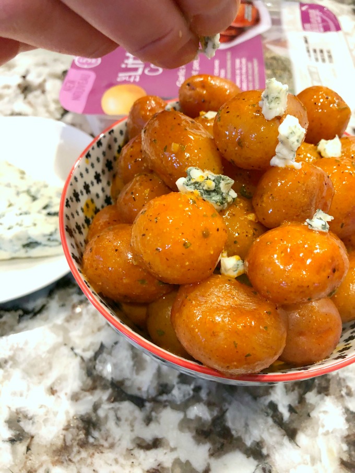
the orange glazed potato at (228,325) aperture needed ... 2.9cm.
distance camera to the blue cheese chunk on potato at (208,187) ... 19.4cm.
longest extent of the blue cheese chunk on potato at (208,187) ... 2.2cm.
